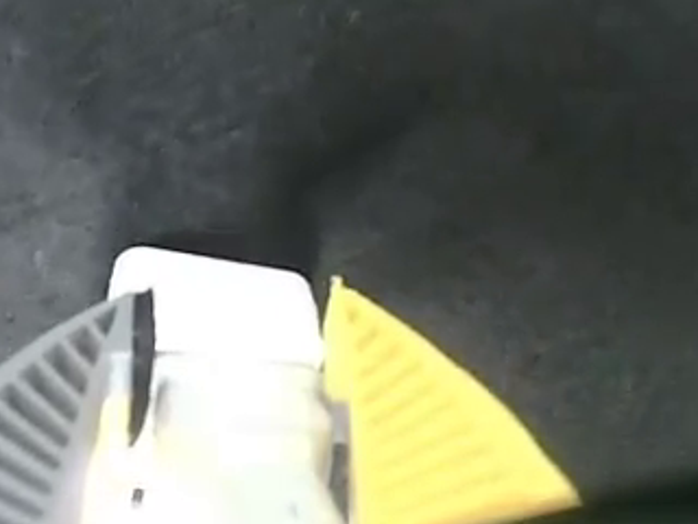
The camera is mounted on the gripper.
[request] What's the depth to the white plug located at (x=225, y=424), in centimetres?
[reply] 11.5
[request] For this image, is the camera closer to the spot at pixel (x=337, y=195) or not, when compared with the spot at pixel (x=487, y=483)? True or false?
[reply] False.
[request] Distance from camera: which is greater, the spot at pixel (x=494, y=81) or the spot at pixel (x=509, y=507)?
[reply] spot at pixel (x=494, y=81)
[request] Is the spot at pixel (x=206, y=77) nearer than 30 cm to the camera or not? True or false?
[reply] True.
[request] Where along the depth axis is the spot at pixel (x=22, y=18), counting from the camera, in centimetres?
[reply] 11.4
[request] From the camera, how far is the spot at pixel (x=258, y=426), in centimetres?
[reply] 11.4
